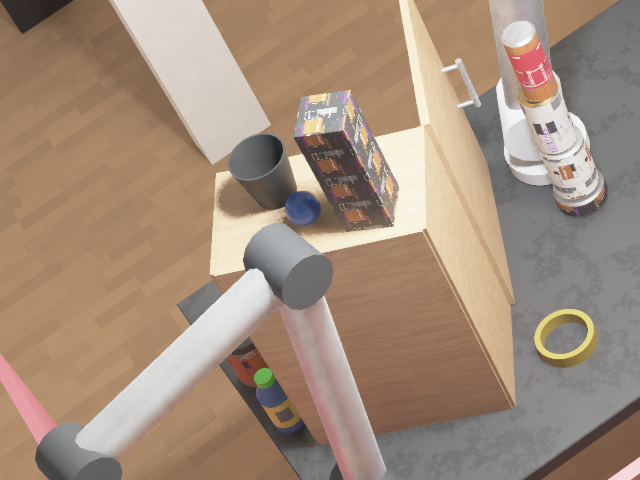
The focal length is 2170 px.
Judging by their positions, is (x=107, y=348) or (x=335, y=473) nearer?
(x=335, y=473)

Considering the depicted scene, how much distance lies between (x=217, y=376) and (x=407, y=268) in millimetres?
1688

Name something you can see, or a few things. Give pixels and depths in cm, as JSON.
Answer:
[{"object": "ball", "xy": [302, 208], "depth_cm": 304.3}]

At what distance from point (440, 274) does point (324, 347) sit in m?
0.232

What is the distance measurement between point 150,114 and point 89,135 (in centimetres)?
16.3

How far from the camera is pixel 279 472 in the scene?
14.688 feet

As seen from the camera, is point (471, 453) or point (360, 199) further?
point (471, 453)

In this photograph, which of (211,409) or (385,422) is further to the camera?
(211,409)

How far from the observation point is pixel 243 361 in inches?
136.38

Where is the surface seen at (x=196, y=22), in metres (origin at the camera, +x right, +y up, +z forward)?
(-0.275, 0.484, 4.830)

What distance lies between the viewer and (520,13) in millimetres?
3316

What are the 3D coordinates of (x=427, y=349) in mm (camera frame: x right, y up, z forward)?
(159, -162, 3210)

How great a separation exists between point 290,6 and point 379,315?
91.08 inches

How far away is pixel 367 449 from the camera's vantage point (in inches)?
122.13

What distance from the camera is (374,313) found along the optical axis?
3.144 m

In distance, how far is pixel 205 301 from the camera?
145.00 inches

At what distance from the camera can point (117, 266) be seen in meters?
5.007

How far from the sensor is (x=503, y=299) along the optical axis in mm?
3404
